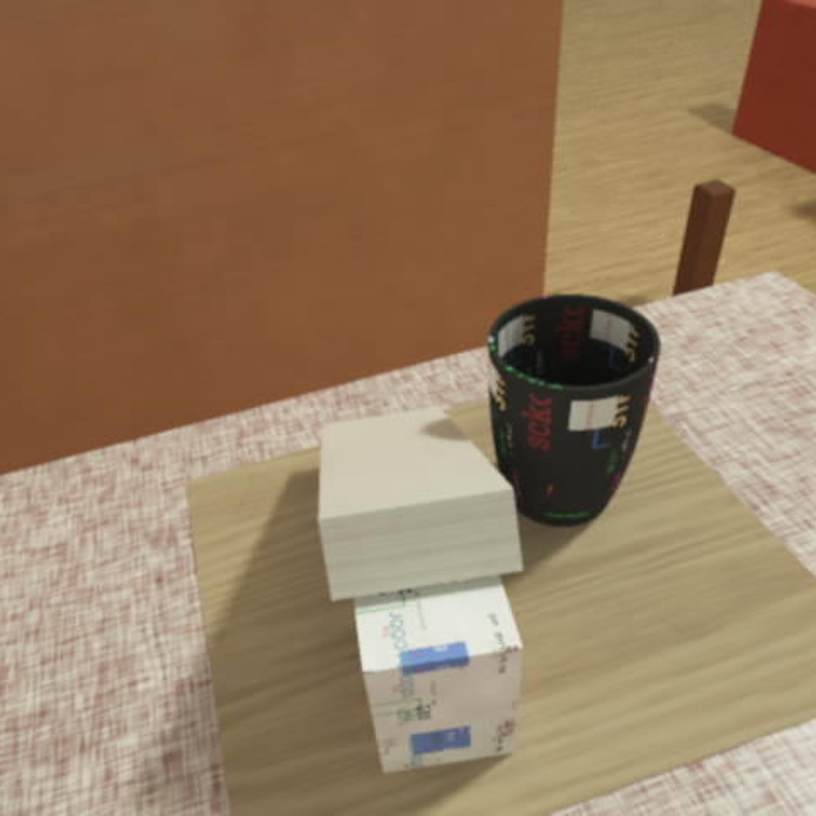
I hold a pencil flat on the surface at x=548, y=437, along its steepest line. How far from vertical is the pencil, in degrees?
2°.

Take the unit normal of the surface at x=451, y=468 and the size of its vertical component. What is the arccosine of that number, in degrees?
30°.

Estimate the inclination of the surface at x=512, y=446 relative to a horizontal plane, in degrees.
86°.

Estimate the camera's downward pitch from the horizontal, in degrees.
41°.

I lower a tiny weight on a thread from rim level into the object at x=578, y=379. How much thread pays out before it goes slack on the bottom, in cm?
9.4 centimetres.

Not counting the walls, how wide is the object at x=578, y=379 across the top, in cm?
6.9 centimetres.

